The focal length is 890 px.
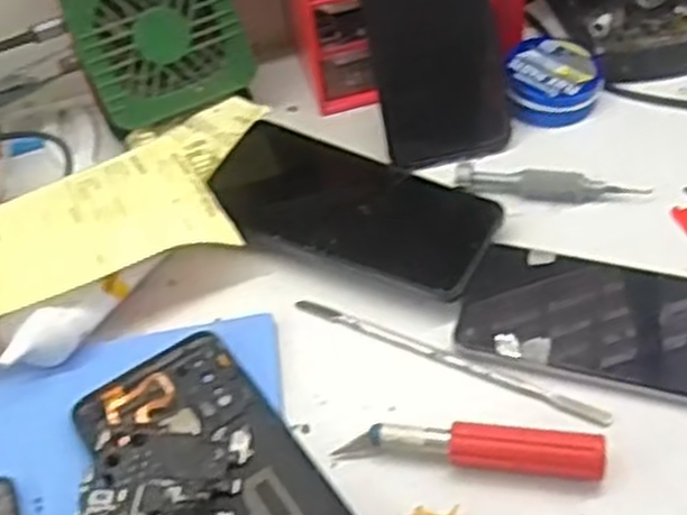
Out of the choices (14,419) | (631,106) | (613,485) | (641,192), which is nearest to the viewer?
(613,485)

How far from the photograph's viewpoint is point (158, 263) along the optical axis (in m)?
0.498

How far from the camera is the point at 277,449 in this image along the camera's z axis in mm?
406

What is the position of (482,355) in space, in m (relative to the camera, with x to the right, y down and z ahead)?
(0.068, 0.047, 0.434)

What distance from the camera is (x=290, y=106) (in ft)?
1.974

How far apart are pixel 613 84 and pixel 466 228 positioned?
6.81 inches

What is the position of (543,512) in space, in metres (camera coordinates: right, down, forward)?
(0.085, 0.107, 0.380)

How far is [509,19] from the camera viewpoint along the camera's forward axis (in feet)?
1.874

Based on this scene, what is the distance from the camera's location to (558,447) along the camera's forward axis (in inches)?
15.00

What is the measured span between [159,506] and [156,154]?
0.715ft

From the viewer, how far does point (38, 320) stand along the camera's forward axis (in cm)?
43.9

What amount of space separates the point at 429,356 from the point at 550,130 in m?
0.186

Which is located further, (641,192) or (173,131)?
(173,131)

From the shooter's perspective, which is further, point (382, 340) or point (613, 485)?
point (382, 340)

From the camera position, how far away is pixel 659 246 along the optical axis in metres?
0.475

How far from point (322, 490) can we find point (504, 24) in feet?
1.082

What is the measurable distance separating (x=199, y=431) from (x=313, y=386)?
58 millimetres

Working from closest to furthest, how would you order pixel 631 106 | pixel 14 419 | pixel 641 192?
pixel 14 419, pixel 641 192, pixel 631 106

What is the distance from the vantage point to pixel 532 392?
41.9 cm

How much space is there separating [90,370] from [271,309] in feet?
0.304

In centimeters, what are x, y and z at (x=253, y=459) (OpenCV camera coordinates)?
(-3.9, 8.8, 40.5)

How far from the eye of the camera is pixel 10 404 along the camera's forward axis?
440 mm

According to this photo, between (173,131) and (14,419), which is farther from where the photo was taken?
(173,131)
